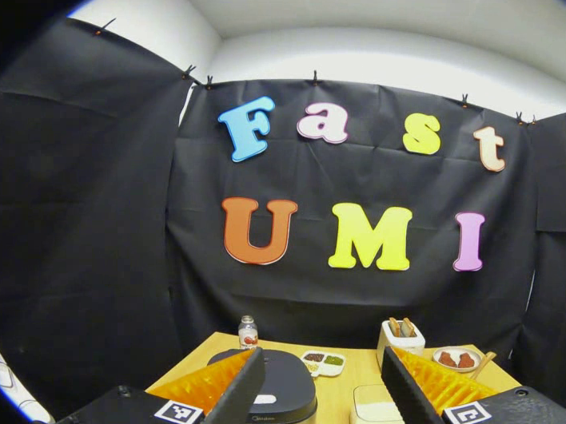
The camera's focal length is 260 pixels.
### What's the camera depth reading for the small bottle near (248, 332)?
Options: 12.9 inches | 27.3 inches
27.3 inches

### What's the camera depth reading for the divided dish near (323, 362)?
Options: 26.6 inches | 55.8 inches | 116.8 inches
26.6 inches

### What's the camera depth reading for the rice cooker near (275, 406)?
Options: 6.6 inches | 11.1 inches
11.1 inches

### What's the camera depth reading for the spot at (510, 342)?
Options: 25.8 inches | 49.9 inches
25.8 inches

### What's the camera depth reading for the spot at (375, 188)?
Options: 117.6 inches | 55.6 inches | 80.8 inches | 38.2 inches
38.2 inches

